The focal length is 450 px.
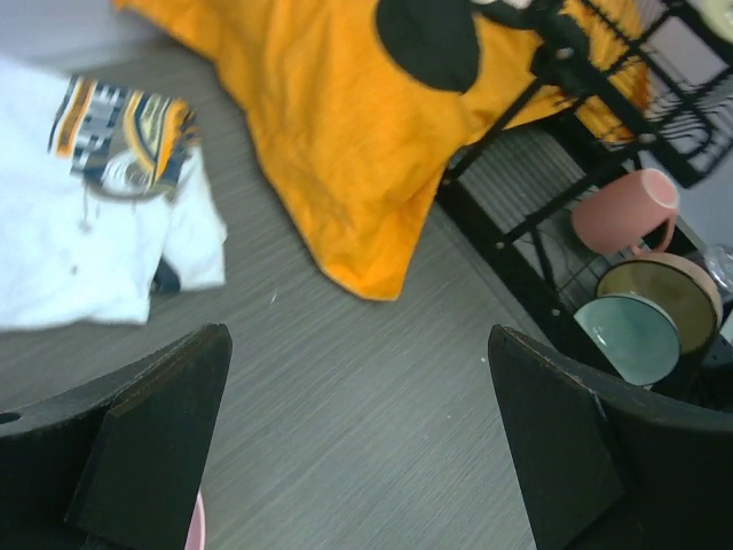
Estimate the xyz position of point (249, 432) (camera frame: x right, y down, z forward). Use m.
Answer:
(-0.102, 0.134, 0.388)

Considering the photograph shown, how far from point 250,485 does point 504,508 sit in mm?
248

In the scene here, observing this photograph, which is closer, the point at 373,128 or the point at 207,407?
the point at 207,407

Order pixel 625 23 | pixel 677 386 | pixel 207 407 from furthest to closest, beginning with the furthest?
pixel 625 23
pixel 677 386
pixel 207 407

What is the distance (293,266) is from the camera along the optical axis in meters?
0.468

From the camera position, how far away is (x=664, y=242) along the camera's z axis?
1.881 ft

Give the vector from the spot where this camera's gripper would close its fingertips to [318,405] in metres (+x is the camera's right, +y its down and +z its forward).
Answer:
(-0.042, 0.100, 0.269)

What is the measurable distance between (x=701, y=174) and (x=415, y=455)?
0.338m

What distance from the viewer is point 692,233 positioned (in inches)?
29.74

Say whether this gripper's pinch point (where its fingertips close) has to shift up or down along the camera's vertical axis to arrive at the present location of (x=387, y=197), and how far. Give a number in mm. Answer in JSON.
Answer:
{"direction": "up", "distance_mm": 100}

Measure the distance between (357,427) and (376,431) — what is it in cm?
1.9

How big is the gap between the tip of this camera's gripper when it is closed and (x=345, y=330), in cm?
31.2

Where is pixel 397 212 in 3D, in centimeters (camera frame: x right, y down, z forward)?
(3.5, -7.4, 51.5)

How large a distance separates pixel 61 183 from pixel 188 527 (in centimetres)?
37.8

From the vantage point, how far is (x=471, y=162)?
1.582 ft

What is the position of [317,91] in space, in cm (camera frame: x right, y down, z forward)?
(-5.0, -18.6, 44.7)

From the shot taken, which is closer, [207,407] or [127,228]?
[207,407]

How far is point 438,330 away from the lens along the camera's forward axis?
1.631 feet

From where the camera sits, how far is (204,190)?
1.478 ft

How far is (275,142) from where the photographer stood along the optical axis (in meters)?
0.475

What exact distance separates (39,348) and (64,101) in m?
0.229

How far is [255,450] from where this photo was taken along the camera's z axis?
0.383 meters

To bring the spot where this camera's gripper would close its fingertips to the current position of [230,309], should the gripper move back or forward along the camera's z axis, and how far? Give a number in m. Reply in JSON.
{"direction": "forward", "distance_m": 0.277}

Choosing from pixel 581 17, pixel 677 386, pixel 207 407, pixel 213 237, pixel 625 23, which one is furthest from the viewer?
pixel 625 23

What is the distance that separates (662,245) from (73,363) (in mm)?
666

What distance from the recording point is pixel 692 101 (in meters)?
0.534

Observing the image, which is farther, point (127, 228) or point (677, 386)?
point (677, 386)
